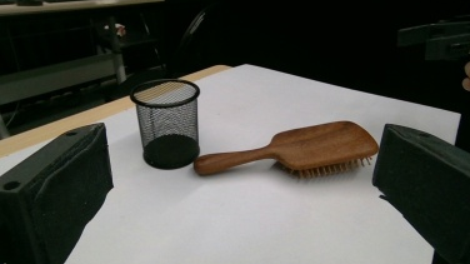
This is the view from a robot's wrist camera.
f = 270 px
**Question:** Let's figure out how wide the cup is. Answer in centimeters. Digits only.
**Answer:** 7.3

**Question:** What is the true length of the cup, not its size in pixels? Answer in centimeters. Digits only.
**Answer:** 12.7

